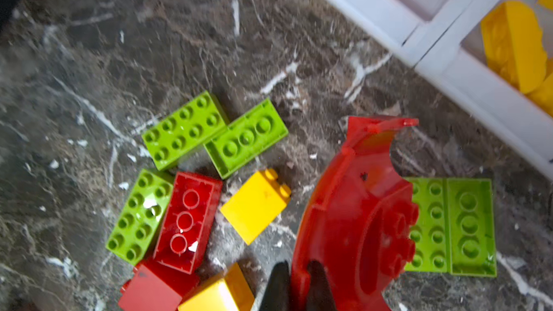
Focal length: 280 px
Which way would a fan aimed from the yellow brick at pixel (512, 31) at the studs-up lime brick at pixel (197, 122) push the air, right or left as seen by the camera? -> left
If you rotated this photo by 180 degrees, would the studs-up lime brick at pixel (197, 122) be the higher of the two, compared with the yellow brick at pixel (512, 31)? -> yes
If the studs-up lime brick at pixel (197, 122) and the yellow brick at pixel (512, 31) are sorted by x with reverse=True, which ends up last, the yellow brick at pixel (512, 31) or the studs-up lime brick at pixel (197, 122)? -> the studs-up lime brick
